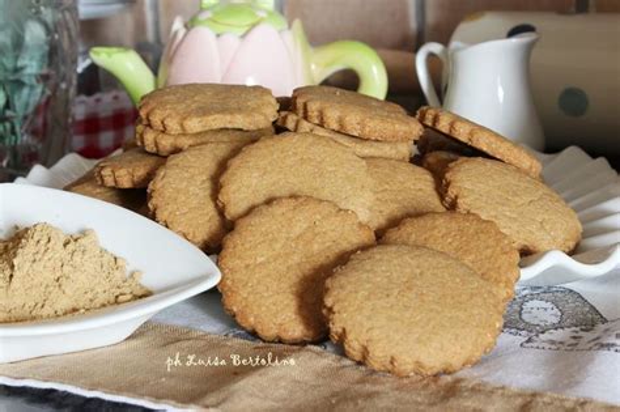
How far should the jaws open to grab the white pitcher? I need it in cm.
Around 6.0 centimetres, I'd say.
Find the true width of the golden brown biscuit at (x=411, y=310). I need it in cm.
Somewhere near 7.3 centimetres.
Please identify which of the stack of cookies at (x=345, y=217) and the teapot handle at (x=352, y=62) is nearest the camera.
Looks like the stack of cookies.
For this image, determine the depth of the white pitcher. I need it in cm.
Roughly 86.1 centimetres from the viewpoint.
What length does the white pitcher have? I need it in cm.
It measures roughly 8.5 centimetres.
